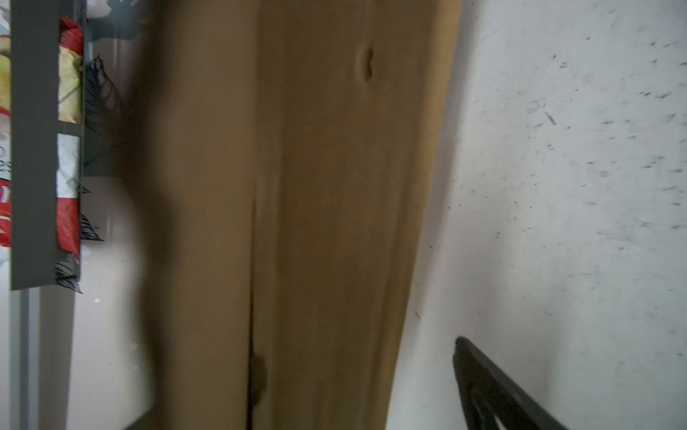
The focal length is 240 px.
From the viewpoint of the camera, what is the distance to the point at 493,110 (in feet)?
0.639

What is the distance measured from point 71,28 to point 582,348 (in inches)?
22.93

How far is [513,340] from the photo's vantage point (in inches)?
6.88

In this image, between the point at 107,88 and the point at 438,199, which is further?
the point at 107,88

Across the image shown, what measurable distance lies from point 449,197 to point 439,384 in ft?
0.525

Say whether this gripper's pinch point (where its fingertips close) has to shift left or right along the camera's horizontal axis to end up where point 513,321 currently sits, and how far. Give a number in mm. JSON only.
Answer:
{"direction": "right", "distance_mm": 125}

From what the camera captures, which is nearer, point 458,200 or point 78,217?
point 458,200

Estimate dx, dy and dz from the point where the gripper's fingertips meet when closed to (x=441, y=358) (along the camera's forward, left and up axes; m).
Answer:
(0.127, -0.092, -0.077)

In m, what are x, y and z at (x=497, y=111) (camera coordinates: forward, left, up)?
(0.193, -0.124, 0.073)

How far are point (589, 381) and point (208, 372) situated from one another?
205mm

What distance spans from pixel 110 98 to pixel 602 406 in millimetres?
715

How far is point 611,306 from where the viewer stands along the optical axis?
13.7cm

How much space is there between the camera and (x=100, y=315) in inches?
18.78

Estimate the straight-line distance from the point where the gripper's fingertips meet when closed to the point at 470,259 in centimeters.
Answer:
15.5

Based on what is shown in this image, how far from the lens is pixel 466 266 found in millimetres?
207

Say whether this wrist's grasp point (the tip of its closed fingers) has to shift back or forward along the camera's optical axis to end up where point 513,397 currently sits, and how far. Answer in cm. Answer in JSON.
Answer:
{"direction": "back", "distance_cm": 3.0}

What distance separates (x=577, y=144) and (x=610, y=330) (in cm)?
10.4

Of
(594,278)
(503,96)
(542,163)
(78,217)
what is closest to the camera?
(594,278)

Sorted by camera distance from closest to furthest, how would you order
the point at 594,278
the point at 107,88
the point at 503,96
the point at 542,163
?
the point at 594,278
the point at 542,163
the point at 503,96
the point at 107,88

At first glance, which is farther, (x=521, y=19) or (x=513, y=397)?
(x=521, y=19)

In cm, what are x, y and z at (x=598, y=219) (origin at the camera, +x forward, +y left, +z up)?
(14.3, -15.2, -0.5)

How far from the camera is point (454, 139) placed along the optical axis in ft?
0.727

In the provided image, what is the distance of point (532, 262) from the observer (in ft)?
0.552

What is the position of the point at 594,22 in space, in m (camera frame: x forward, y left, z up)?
(0.149, -0.156, 0.108)

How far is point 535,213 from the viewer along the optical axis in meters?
0.168

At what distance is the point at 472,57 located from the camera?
0.695ft

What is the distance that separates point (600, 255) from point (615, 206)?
0.027 m
